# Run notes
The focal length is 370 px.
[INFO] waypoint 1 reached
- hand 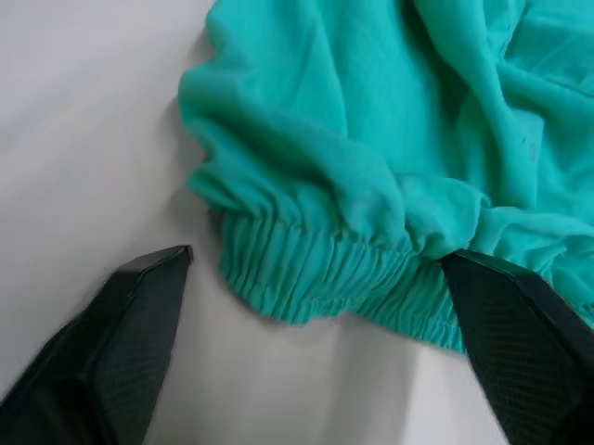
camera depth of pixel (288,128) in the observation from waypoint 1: 3.2 inches
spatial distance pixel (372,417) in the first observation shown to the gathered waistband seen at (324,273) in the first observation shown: 2.1 inches
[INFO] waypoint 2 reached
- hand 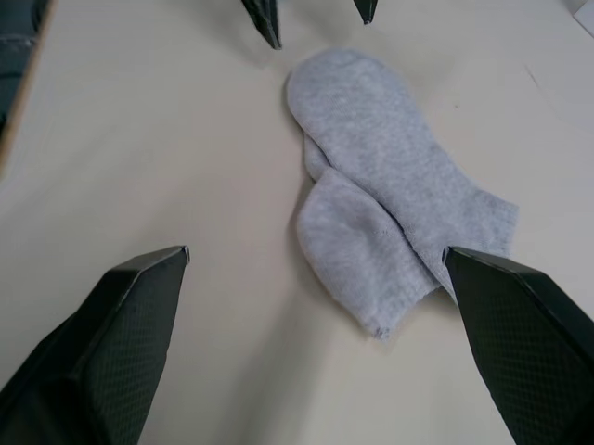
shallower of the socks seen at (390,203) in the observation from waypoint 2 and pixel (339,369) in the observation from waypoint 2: pixel (339,369) in the observation from waypoint 2
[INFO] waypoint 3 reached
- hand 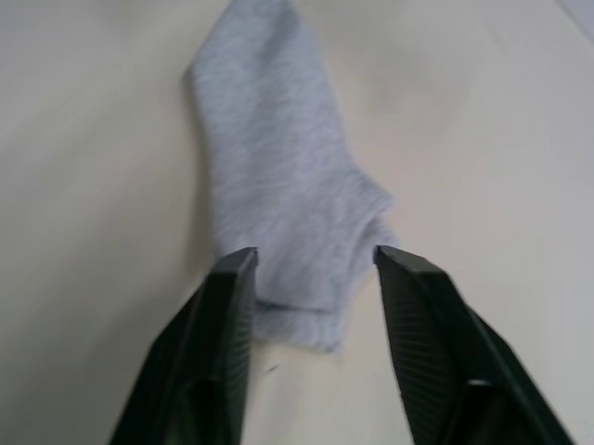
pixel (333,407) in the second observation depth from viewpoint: 5.2 inches
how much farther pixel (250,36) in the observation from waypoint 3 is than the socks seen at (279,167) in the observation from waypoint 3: 1.9 inches
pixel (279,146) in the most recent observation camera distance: 6.4 inches
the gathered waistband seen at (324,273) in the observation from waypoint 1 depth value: 3.4 inches
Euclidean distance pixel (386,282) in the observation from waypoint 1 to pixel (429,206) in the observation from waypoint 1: 0.9 inches
